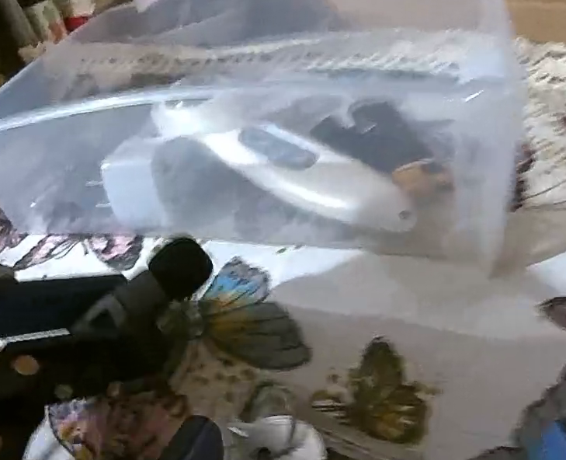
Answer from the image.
Along the viewing direction, how far away is pixel <168, 167>?
Answer:
0.181 meters
Depth-wise, pixel <217, 372> or pixel <546, 6>: which comes first?
Answer:
pixel <217, 372>
So how far away from us is pixel <29, 427> in this picture?
Answer:
0.097 meters
Report the depth value at pixel <0, 88>.
Answer:
0.232 meters
How far away does pixel <100, 396> sit from the point where this was shot?
Answer:
0.161 meters
Depth of pixel <166, 123> from the viewer?
Answer:
0.165 meters
